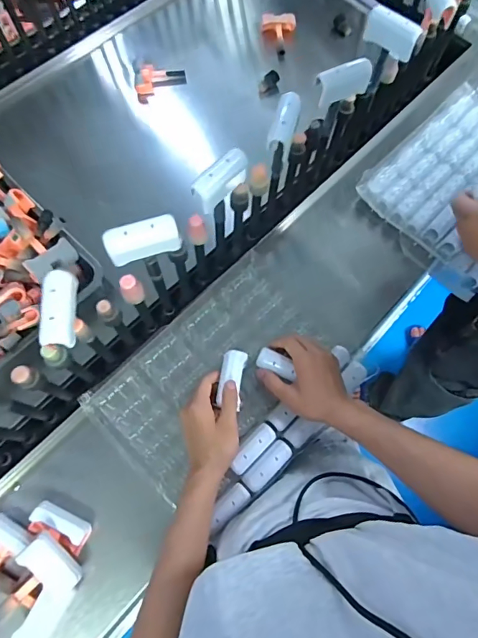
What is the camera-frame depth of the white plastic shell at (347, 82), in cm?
56.9
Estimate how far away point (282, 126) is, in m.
0.517
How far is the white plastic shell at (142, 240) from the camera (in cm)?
46.2
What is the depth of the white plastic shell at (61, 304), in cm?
42.7
